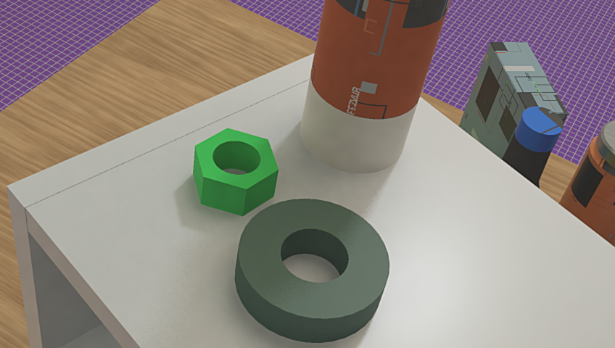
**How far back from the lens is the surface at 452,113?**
Roughly 0.96 meters from the viewpoint.

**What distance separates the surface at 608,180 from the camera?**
The depth is 0.74 meters.

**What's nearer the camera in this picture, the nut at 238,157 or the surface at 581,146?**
The nut at 238,157 sits closer.

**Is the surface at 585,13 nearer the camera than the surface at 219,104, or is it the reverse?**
That would be the surface at 219,104.

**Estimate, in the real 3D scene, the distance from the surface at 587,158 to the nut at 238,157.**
~0.42 meters

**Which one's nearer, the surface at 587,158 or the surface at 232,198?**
The surface at 232,198 is nearer the lens.

